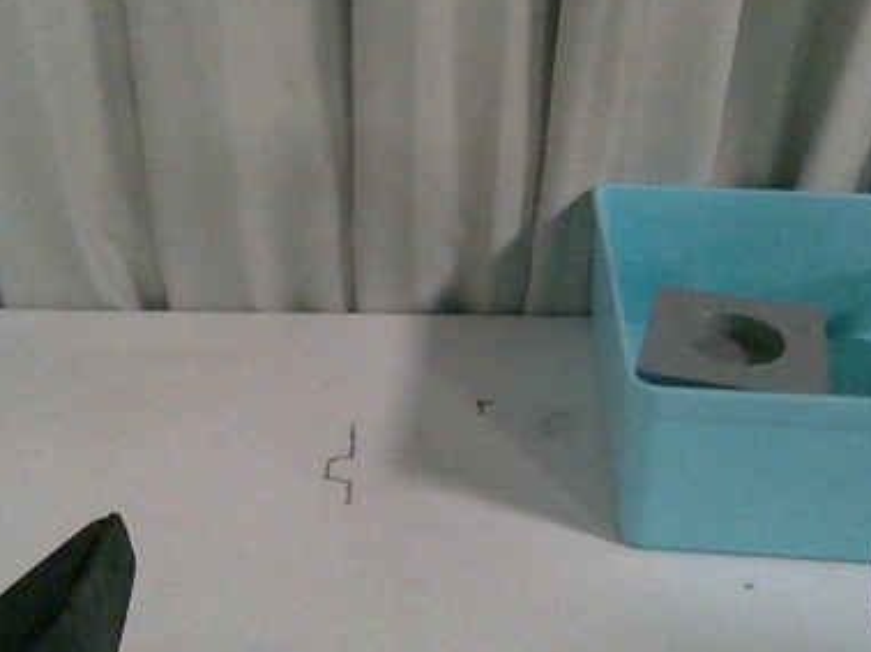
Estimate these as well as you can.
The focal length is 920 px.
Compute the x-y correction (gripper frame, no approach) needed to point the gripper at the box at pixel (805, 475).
17.7 cm to the right; 19.8 cm down
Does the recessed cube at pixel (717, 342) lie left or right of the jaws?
right
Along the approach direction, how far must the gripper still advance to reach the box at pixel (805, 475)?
25.5 cm
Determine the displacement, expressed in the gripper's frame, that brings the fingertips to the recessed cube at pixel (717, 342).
15.8 cm to the right; 17.7 cm down; 34.0 cm forward
